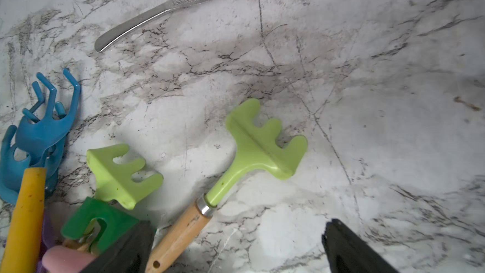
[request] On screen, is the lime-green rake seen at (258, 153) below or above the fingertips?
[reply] above
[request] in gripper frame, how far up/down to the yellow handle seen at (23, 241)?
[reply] 9.6 cm down
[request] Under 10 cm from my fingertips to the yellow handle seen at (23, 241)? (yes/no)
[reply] no
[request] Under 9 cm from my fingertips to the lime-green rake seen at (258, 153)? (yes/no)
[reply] yes
